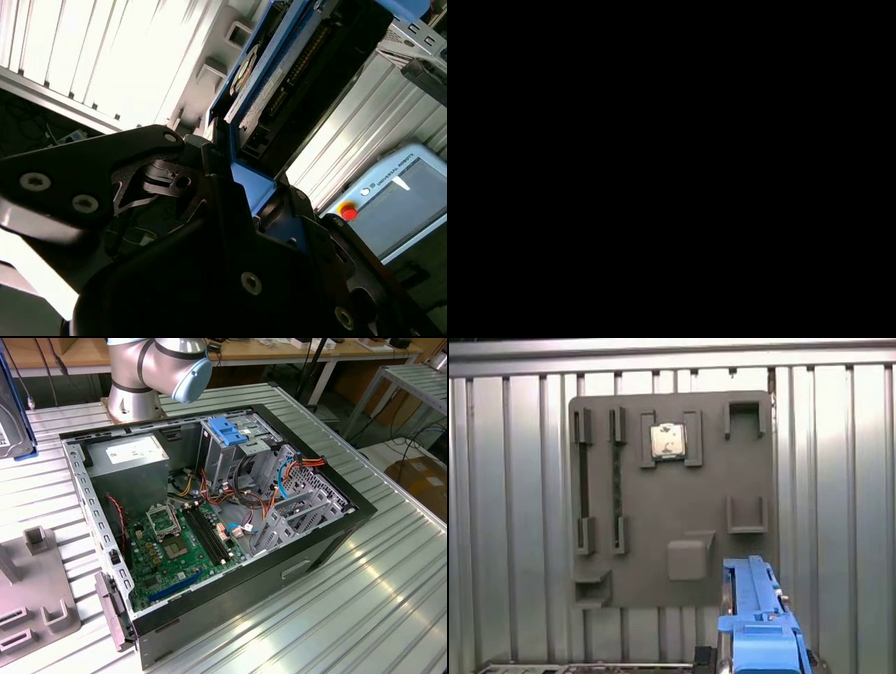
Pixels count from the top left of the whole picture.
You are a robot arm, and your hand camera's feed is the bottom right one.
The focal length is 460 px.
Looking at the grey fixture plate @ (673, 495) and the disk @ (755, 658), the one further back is the grey fixture plate.
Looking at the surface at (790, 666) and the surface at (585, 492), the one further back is the surface at (585, 492).
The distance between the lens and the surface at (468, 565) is 517 mm.
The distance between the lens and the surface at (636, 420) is 471 mm.
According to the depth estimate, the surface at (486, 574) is 515 mm from the camera.
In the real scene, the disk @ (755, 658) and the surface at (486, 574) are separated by 455 mm, point to point.
